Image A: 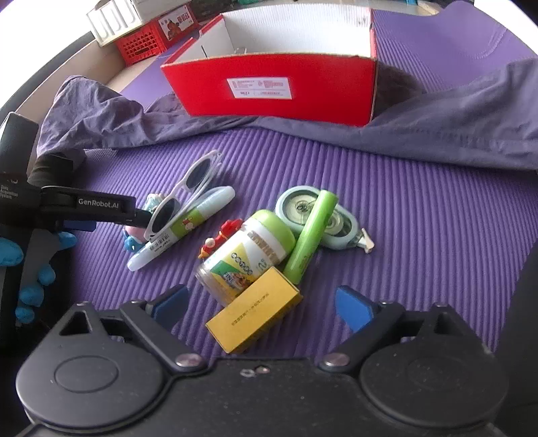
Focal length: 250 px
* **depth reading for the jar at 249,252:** 18.9 centimeters.
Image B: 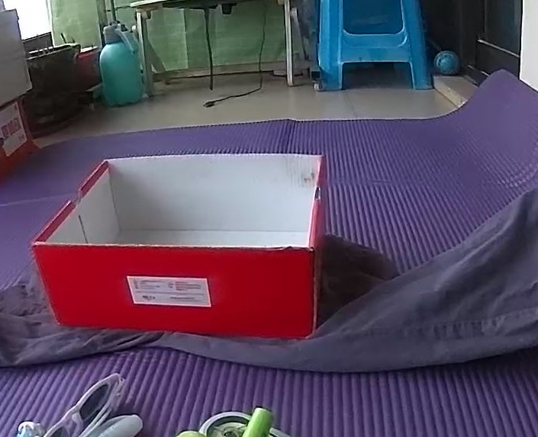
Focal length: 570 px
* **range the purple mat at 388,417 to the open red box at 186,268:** 22.4 centimeters.
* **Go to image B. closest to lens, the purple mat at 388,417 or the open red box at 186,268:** The purple mat.
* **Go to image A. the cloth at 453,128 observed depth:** 21.0 centimeters.
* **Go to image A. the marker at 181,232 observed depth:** 24.9 centimeters.
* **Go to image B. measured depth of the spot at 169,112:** 161.2 centimeters.
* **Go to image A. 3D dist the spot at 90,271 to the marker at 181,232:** 15.6 centimeters.
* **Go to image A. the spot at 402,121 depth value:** 24.0 centimeters.
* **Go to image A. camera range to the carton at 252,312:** 17.6 centimeters.
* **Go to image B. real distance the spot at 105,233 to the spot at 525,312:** 50.5 centimeters.
